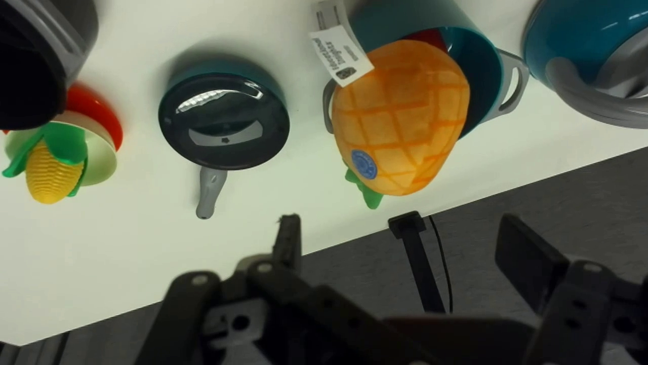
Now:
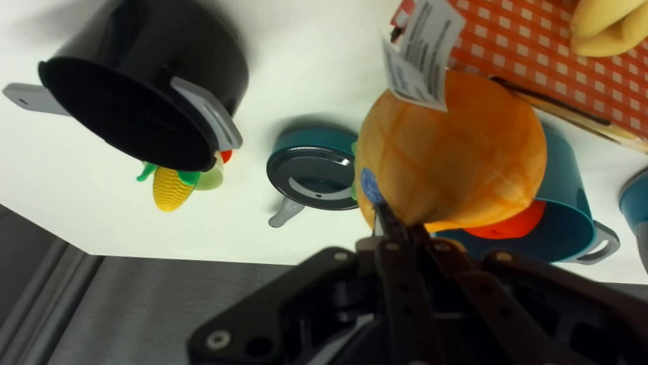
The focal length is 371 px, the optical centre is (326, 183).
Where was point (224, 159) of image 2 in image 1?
[112, 137]
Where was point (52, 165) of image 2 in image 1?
out of view
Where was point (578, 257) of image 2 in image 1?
[499, 107]
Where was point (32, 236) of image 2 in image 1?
out of view
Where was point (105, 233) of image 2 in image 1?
[25, 308]
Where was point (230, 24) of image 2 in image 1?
out of view
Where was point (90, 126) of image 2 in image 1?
out of view
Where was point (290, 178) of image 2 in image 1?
[190, 130]
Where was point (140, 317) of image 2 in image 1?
out of view
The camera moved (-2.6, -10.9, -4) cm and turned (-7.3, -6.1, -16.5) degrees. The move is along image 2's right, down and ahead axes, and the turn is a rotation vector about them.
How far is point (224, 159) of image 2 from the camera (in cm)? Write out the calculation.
In image 1: (112, 137)
Lens distortion: small
With the camera's turn undone = (112, 137) rotated by (7.3, 6.1, 16.5) degrees = (183, 39)
Shift in y = 39 - 159 = -120 px
Pixels from centre = 39 - 183 = -144 px
Depth = (focal length × move down - pixels from centre × move ahead) / shift = (371 × (-10.9) - (-144) × (-4)) / (-120) = (-4043.9 - 576) / (-120) = -4619.9 / (-120) = 38.5 cm
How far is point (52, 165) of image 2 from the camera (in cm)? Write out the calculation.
In image 1: out of view, so can't triangulate
Depth by eye ≈ 51.0 cm
